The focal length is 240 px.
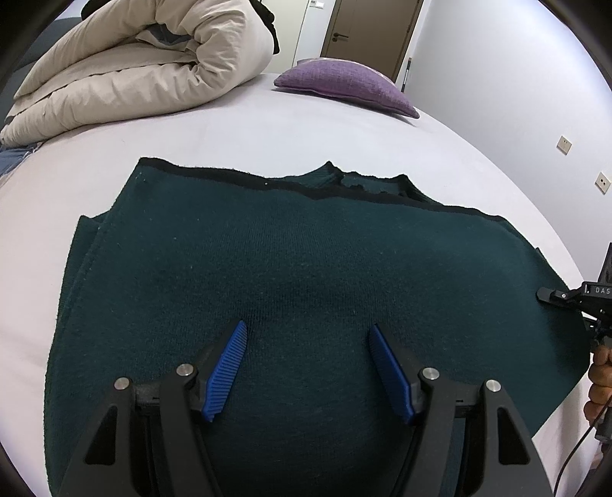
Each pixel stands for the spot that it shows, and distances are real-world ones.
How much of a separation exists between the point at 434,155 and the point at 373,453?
509 millimetres

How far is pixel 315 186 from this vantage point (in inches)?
8.05

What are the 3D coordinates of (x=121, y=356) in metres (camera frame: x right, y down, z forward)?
(-0.095, 0.047, 0.086)

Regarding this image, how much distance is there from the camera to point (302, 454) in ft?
0.258

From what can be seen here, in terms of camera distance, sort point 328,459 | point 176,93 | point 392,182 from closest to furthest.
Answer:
point 328,459
point 392,182
point 176,93

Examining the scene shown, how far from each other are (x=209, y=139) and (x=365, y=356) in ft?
0.974

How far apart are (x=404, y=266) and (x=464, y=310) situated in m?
0.053

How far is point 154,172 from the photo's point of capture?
15.9 cm

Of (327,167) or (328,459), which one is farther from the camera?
(327,167)

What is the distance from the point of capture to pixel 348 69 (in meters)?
0.487

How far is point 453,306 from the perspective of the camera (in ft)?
0.432

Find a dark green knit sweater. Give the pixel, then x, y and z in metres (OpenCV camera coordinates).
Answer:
[291,267], at (-0.009, 0.002, 0.134)

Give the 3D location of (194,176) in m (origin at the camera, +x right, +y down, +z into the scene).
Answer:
(-0.094, -0.074, 0.172)

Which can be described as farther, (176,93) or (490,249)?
(176,93)

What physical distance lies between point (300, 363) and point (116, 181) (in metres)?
0.253

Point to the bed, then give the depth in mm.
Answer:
[267,126], 308 mm

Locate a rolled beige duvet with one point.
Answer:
(134,72)

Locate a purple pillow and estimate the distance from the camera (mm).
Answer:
(344, 82), 490 mm

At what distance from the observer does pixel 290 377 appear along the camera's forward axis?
3.95 inches

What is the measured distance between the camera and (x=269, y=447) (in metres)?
0.079

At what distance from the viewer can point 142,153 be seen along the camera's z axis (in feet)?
0.712
